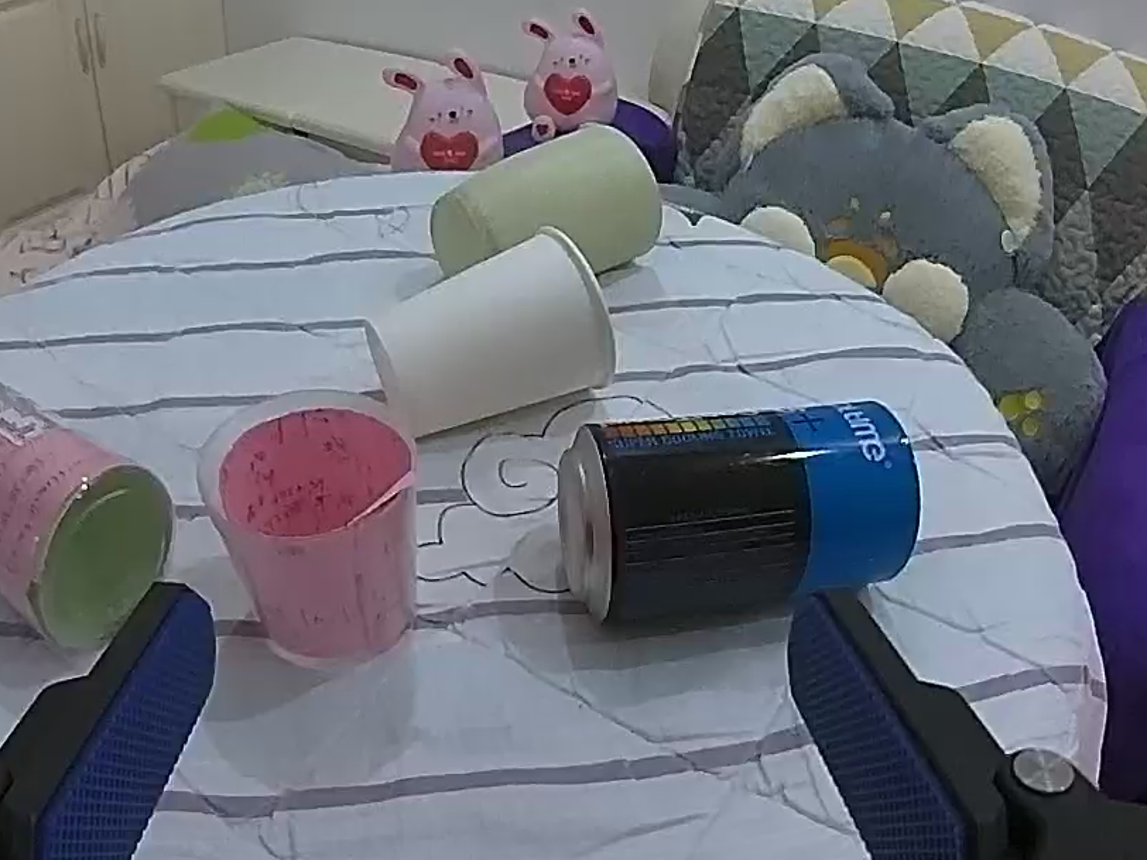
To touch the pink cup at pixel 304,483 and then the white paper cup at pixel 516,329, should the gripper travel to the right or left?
Right.
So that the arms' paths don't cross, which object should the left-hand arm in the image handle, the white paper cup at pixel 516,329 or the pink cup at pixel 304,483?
The pink cup.
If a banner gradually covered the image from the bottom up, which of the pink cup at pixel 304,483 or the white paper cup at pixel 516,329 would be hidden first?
The pink cup.
